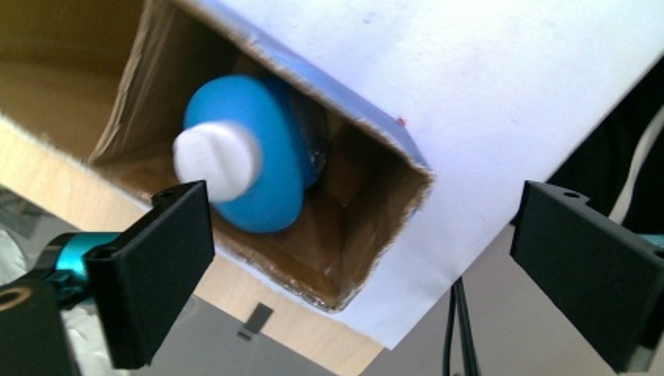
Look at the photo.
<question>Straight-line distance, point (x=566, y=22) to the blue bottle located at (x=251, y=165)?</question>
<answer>around 29.7 centimeters</answer>
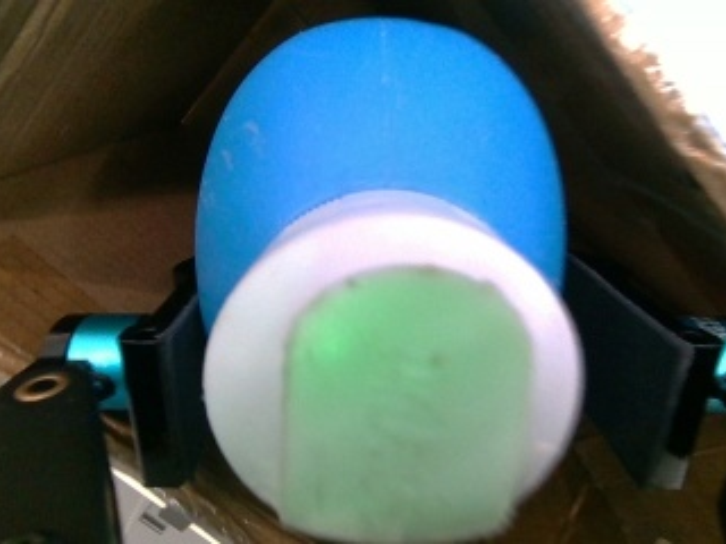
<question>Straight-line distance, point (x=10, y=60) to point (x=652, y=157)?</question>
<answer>around 9.4 centimeters</answer>
